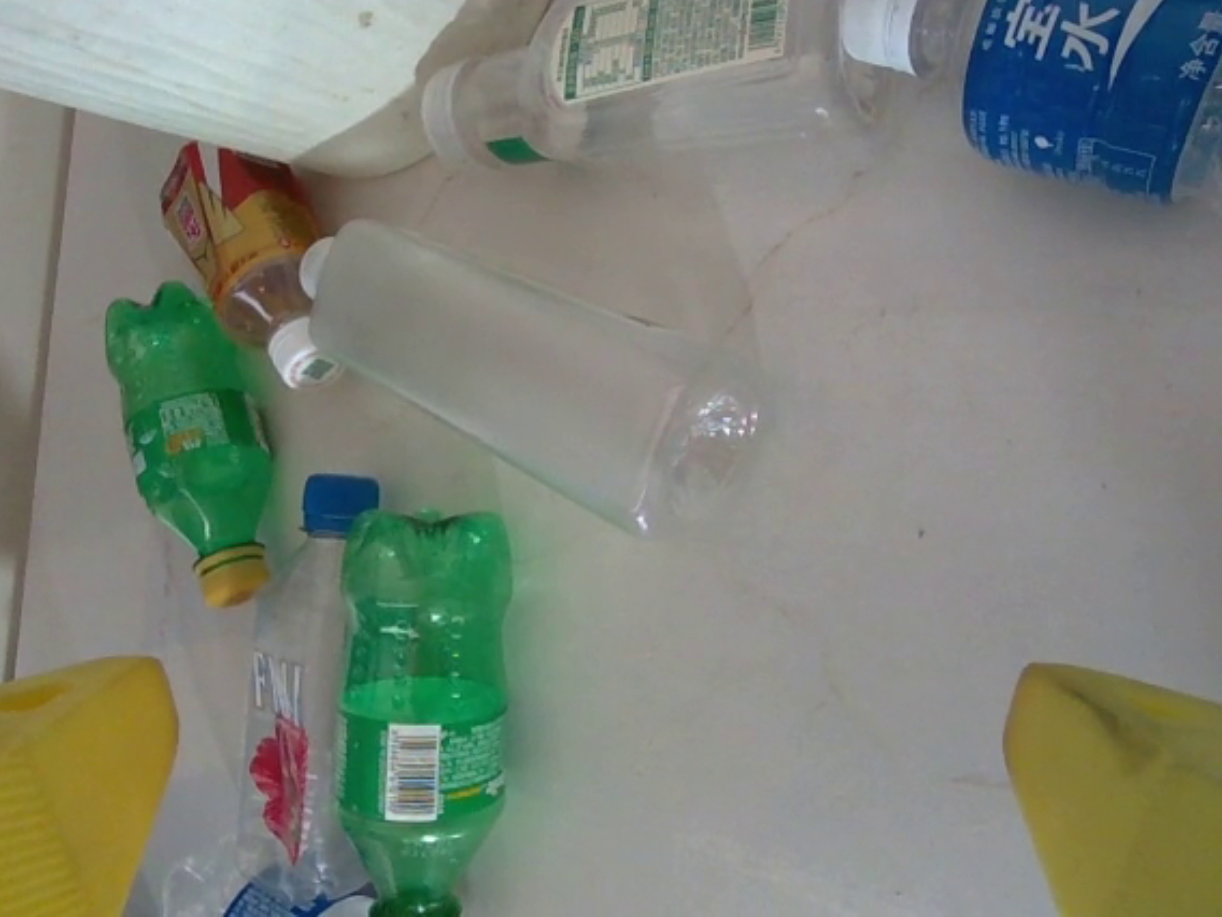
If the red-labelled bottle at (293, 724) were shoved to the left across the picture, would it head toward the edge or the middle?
the edge

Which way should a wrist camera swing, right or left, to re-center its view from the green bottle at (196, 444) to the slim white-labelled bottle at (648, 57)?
right

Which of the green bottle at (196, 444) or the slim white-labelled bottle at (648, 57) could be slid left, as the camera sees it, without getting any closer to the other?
the green bottle

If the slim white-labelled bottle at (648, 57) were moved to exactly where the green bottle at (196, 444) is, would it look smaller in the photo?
yes

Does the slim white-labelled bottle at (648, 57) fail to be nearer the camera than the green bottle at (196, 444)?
no

